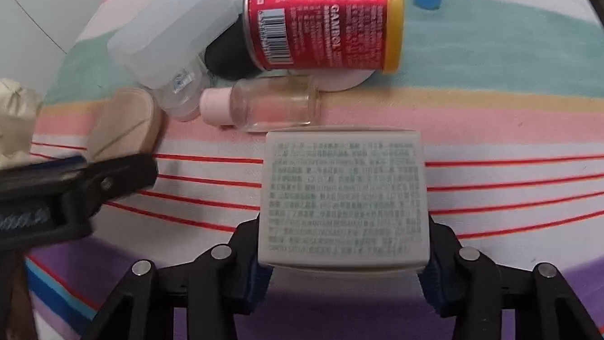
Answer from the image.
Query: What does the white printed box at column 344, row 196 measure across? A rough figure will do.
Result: 5 cm
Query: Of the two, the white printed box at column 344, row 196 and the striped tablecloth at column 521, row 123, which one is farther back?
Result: The striped tablecloth
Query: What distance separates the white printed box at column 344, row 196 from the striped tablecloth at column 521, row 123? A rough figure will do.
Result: 12 cm
